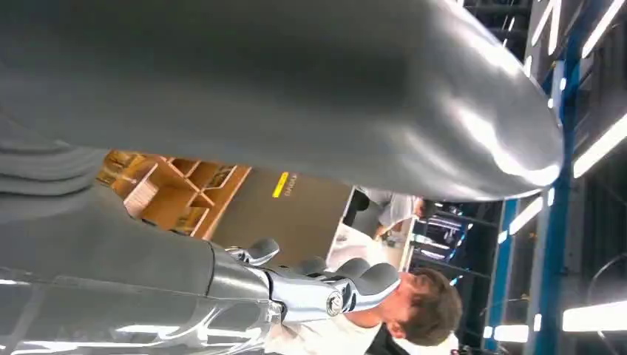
Q1. Are the camera and the point at (285, 220) separated by more than 80cm? Reply YES or NO.
A1. NO

Q2. does the camera sit more than 100cm from the point at (290, 247)
Reply YES or NO.
A2. NO

Q3. If I'm looking through this camera, how far away is the point at (320, 241)? Answer in centimetres.
A3. approx. 48.0cm

Q4. distance from camera to the point at (265, 221)? Answer in centimetres.
A4. approx. 54.4cm

